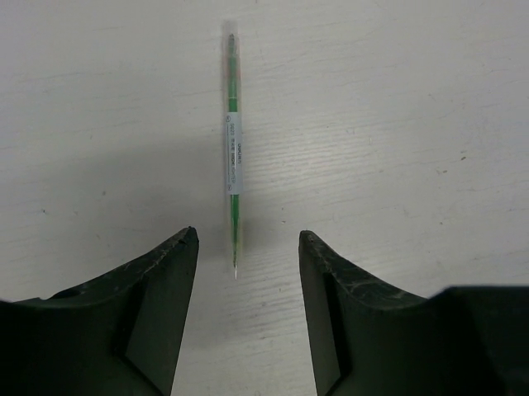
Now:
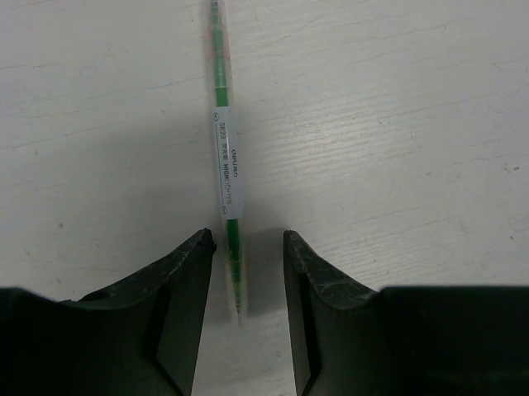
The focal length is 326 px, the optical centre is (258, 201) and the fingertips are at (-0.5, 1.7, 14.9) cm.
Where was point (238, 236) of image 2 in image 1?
[238, 208]
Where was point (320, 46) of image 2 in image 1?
[305, 74]
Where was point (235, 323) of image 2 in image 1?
[232, 276]
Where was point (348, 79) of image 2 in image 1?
[325, 98]
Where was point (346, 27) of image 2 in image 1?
[325, 61]
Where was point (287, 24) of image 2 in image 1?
[282, 56]
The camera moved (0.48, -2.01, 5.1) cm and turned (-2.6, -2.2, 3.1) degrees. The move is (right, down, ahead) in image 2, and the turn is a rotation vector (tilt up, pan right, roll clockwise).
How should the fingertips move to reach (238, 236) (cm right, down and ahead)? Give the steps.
Same point in image 1: (238, 208)
Lens distortion: small
With the camera's turn undone = (238, 208) rotated by (2.6, 2.2, -3.1) degrees = (251, 194)
Parallax in y = 194 − 236 = -42 px
Pixels from centre = 194 − 201 = -7 px
Depth = (focal length × move down − pixels from centre × move ahead) / parallax = (326 × (-2.01) − (-7) × 5.1) / (-42) = (-655.26 − (-35.7)) / (-42) = -619.56 / (-42) = 14.8 cm
Right of the camera = (x − centre x) × depth / focal length = (238 − 258) × 14.8 / 326 = -0.9 cm
Down from the camera = (y − centre y) × depth / focal length = (236 − 201) × 14.8 / 326 = 1.6 cm
Offset = (right, down, depth) − fingertips = (-0.9, 1.6, 14.8) − (-0.5, 1.7, 14.9) = (-0.4, -0.1, -0.1) cm
Between the fingers? yes
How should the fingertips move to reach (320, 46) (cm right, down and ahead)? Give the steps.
Same point in image 1: (305, 74)
Lens distortion: small
With the camera's turn undone = (305, 74) rotated by (2.6, 2.2, -3.1) degrees = (311, 53)
Parallax in x = 311 − 320 = -9 px, too small to triangulate
Depth by eye ≈ 14.3 cm
Right of the camera = (x − centre x) × depth / focal length = (320 − 258) × 14.3 / 326 = 2.7 cm
Down from the camera = (y − centre y) × depth / focal length = (46 − 201) × 14.3 / 326 = -6.8 cm
Offset = (right, down, depth) − fingertips = (2.7, -6.8, 14.3) − (-0.5, 1.7, 14.9) = (3.2, -8.5, -0.6) cm
Between the fingers? no
